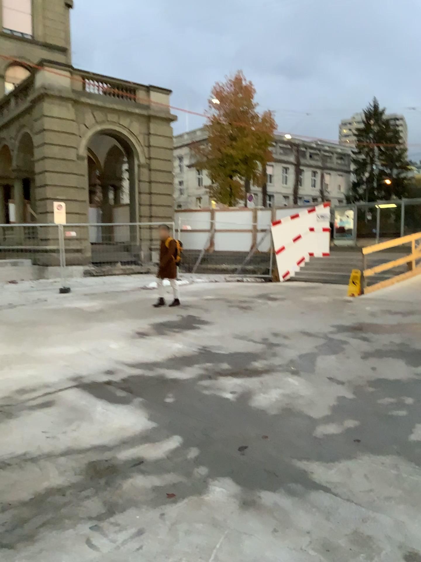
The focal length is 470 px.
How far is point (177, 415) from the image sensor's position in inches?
155

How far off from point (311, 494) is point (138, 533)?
0.99 m

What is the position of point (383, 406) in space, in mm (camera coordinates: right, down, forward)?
(1491, 1123, 3990)

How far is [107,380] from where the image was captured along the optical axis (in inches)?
195

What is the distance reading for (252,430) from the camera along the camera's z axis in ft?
11.7

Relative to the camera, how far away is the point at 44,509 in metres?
2.62

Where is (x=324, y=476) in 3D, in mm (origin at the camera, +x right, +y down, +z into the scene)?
(704, 1233, 2854)

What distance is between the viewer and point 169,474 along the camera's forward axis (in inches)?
116

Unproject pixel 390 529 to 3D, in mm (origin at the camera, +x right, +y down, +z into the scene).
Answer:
(910, 1278, 2346)

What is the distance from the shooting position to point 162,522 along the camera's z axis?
8.09 feet

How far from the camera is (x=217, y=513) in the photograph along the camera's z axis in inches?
99.6

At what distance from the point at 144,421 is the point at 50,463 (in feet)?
2.83

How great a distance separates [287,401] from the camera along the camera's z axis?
4.17 metres

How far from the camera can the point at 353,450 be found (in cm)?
319
